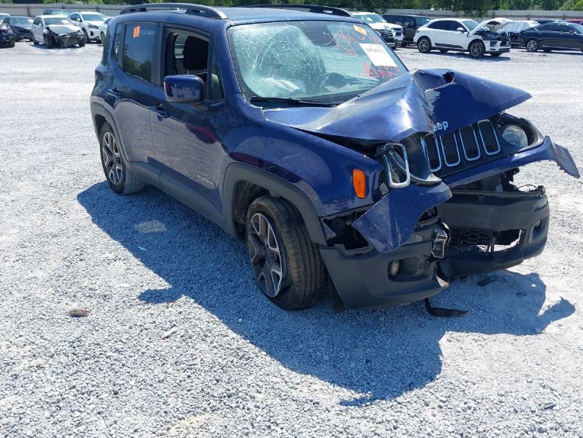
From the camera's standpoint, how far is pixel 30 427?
9.73 feet

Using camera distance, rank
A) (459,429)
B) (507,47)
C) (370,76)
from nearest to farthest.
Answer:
(459,429) → (370,76) → (507,47)

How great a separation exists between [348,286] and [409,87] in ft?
4.92

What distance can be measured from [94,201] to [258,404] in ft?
12.6

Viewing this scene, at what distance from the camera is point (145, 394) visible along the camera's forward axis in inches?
126

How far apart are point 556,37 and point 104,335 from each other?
94.4 ft

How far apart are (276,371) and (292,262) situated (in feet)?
2.25

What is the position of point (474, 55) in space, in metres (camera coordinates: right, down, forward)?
(7.63, -6.82, 24.32)

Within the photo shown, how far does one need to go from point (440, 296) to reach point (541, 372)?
0.98 metres

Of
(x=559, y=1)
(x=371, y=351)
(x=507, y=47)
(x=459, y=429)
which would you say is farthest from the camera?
(x=559, y=1)

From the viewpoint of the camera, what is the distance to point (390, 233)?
3191mm

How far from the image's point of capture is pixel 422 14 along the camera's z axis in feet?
149

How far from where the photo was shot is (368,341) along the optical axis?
12.0ft

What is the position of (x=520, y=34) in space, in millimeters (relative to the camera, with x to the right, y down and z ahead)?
(11457, -9191, 29097)

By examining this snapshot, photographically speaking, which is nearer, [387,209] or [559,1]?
[387,209]

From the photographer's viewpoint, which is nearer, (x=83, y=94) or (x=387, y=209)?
(x=387, y=209)

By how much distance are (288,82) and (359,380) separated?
2.17m

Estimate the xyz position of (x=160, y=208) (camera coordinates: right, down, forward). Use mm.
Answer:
(-1342, -105, 6012)

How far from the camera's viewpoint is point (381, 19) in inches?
1138

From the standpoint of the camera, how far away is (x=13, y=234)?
5.40 m

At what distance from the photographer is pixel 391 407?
308 cm

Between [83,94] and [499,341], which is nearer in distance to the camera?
[499,341]

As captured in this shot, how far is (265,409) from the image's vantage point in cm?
307
